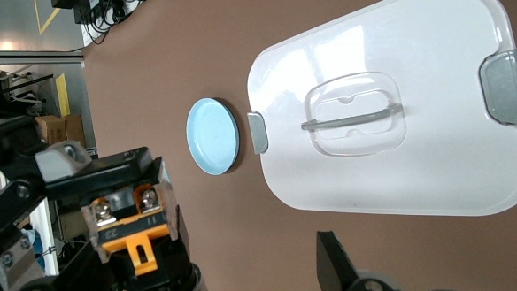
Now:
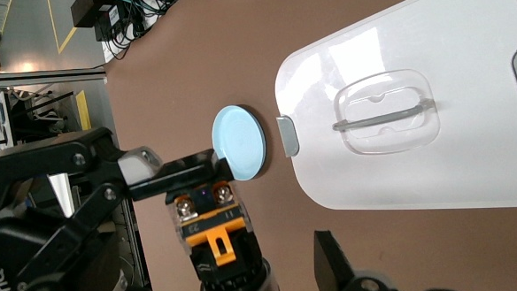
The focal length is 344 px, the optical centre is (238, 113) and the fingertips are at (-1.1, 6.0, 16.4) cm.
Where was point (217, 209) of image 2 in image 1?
[138, 214]
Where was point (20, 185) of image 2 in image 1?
out of view
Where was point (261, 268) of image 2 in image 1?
[190, 277]
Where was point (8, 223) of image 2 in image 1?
out of view
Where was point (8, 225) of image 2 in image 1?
out of view
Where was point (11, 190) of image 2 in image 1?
out of view
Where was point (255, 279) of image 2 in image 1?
[182, 289]
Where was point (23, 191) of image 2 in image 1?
out of view
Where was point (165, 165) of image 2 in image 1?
[92, 163]
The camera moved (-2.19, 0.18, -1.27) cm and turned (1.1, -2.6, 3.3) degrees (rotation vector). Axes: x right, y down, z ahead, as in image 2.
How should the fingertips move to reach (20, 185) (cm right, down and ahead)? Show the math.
Match in image 1: out of view, so can't triangulate
Depth by eye ≈ 15.1 cm
Right of the camera = (x - centre x) · depth / focal length = (20 - 238) · 15.1 / 344 = -9.6 cm
Down from the camera = (y - centre y) · depth / focal length = (185 - 113) · 15.1 / 344 = 3.2 cm
From the fingertips = (right, down, depth) - fingertips = (-9.6, 3.2, 15.1) - (-1.1, 6.0, 16.4) = (-8.5, -2.8, -1.3) cm
Would the fingertips close on that exact spot? no
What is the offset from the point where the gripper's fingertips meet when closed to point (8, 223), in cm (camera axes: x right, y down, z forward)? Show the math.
Match in image 1: out of view, so can't triangulate
Depth by eye ≈ 14.9 cm
Right of the camera = (x - centre x) · depth / focal length = (8 - 238) · 14.9 / 344 = -10.0 cm
Down from the camera = (y - centre y) · depth / focal length = (223 - 113) · 14.9 / 344 = 4.8 cm
From the fingertips = (right, down, depth) - fingertips = (-10.0, 4.8, 14.9) - (-1.1, 6.0, 16.4) = (-8.9, -1.2, -1.5) cm
Would the fingertips close on that exact spot? no
